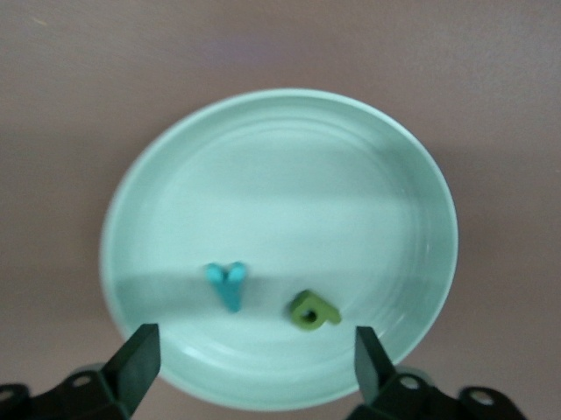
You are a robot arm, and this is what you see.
Q: How should I move — left/right, up/down — so the gripper aims at the green plate at <299, 184>, in inches?
A: 0.8 in right / 2.8 in up
Q: Can you tell how far the green plate at <299, 184> is from the camera, in inches?
A: around 7.7 in
